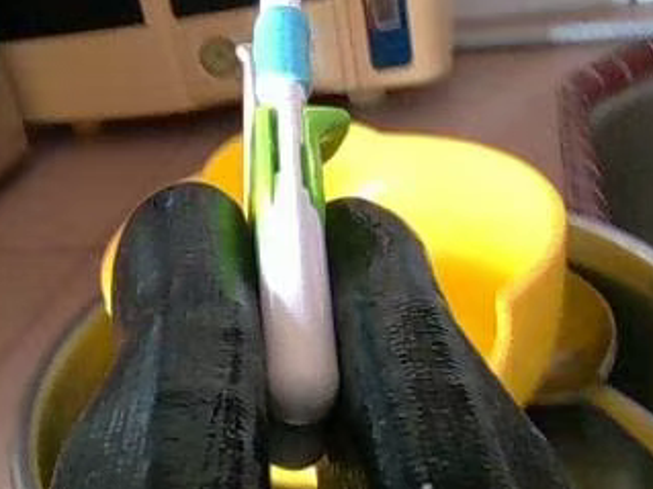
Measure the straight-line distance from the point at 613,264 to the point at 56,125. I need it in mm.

304 millimetres

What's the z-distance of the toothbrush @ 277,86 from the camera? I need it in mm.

103 millimetres

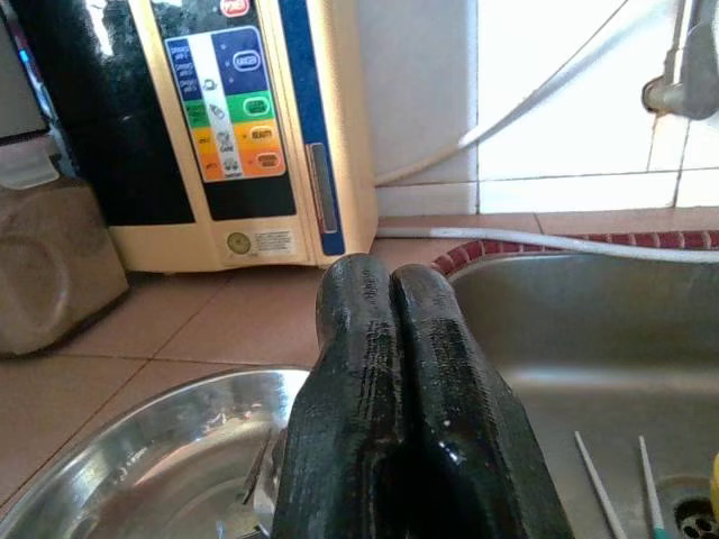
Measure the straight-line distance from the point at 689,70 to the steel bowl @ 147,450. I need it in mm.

450 millimetres

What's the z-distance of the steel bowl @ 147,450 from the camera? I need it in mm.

213 millimetres

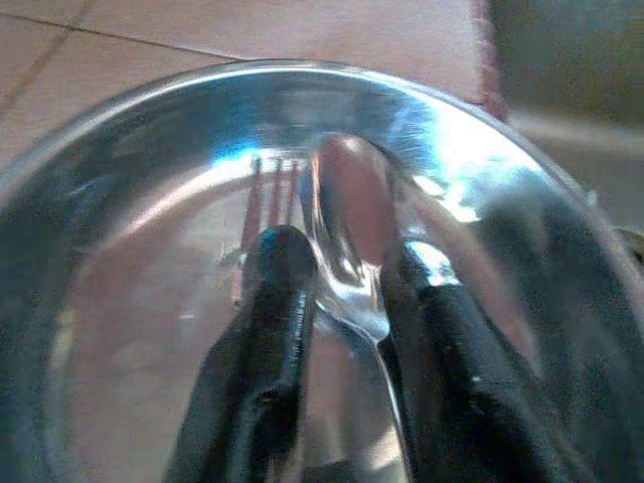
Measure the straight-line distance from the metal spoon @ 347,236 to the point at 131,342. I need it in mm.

70 millimetres

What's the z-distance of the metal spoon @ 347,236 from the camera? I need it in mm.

125 millimetres

